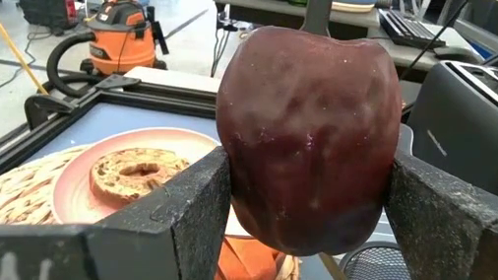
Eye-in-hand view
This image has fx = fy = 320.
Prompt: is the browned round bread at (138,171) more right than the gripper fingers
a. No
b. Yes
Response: a. No

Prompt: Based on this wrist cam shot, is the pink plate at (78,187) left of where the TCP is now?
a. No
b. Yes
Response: b. Yes

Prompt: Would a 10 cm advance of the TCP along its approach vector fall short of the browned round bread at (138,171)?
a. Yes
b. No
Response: a. Yes

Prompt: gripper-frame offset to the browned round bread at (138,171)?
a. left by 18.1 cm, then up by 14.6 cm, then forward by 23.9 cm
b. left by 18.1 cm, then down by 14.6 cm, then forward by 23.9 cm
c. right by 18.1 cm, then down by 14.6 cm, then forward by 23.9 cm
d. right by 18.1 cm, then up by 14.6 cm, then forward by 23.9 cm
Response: b. left by 18.1 cm, then down by 14.6 cm, then forward by 23.9 cm

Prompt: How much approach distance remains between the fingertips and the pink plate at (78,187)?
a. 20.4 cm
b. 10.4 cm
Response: a. 20.4 cm

